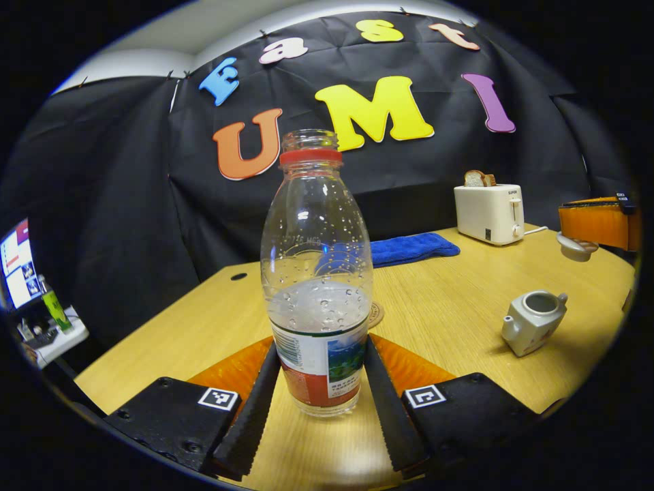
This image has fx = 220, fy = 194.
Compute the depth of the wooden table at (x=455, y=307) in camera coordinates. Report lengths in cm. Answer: Roughly 25.2 cm
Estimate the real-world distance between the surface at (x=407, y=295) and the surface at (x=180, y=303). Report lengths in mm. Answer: Roughly 518 mm
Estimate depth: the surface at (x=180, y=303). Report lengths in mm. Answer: Roughly 441 mm
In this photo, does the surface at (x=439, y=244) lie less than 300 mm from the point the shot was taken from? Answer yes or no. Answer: No
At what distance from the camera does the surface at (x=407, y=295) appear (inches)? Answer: Roughly 12.6 in
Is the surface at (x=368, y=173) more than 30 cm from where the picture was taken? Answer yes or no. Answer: Yes
